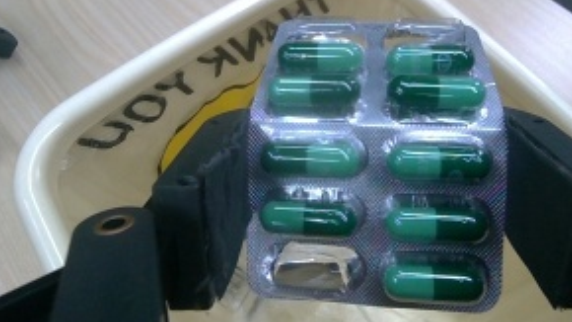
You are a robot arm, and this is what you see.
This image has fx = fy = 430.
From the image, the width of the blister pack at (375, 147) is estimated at 5.3 cm.
